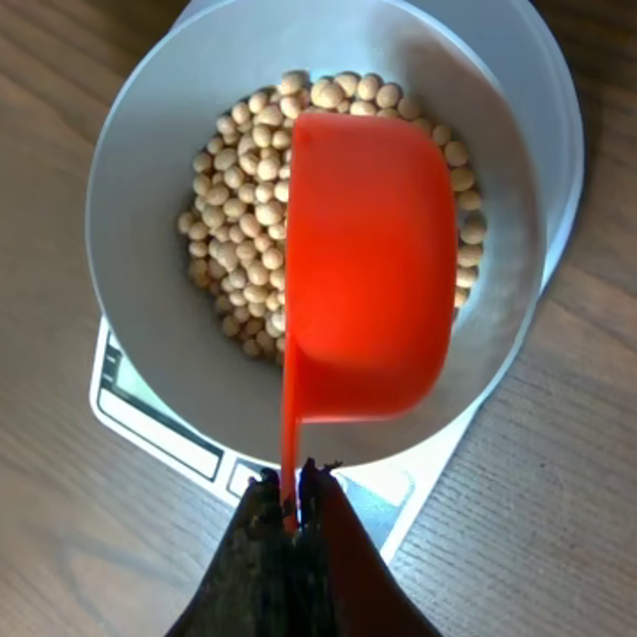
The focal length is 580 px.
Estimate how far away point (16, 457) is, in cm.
32.2
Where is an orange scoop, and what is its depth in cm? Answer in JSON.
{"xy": [370, 266], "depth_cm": 10.1}
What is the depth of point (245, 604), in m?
0.063
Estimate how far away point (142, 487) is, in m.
0.290
